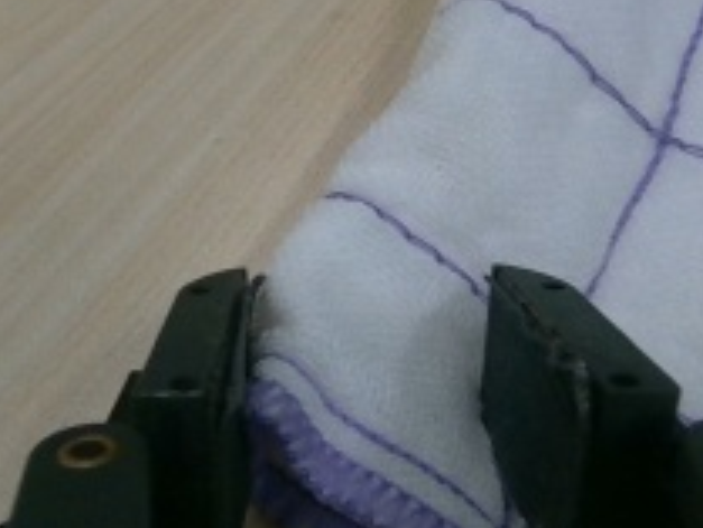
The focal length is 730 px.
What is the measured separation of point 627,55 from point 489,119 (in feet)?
0.129

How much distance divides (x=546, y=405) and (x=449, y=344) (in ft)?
0.067

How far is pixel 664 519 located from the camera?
0.228 feet

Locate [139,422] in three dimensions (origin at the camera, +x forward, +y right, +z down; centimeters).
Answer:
(6.7, -2.0, 1.5)

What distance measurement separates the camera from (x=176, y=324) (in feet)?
0.262

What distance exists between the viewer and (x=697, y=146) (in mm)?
126

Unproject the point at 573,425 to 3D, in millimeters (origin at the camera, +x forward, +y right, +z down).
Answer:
(71, 21, 16)

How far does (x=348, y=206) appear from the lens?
97mm

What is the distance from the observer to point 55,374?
0.347 ft

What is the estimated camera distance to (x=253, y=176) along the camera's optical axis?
125 mm

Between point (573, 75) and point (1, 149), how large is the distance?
3.81 inches

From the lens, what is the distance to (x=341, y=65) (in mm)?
139

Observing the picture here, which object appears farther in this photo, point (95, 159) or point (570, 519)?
point (95, 159)

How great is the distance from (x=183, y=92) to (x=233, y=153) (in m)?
0.017

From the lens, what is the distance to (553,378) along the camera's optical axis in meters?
0.075

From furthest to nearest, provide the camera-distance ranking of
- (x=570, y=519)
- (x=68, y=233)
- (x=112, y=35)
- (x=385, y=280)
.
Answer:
(x=112, y=35)
(x=68, y=233)
(x=385, y=280)
(x=570, y=519)

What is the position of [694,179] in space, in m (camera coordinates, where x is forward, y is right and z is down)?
(0.125, 0.057, -0.014)

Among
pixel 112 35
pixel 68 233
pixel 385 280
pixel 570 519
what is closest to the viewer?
pixel 570 519

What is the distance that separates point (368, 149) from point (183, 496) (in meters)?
0.055

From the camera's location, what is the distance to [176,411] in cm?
6.6

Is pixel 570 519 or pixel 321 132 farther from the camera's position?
pixel 321 132

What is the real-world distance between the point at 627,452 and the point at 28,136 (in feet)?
0.352

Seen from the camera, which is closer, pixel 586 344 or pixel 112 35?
pixel 586 344
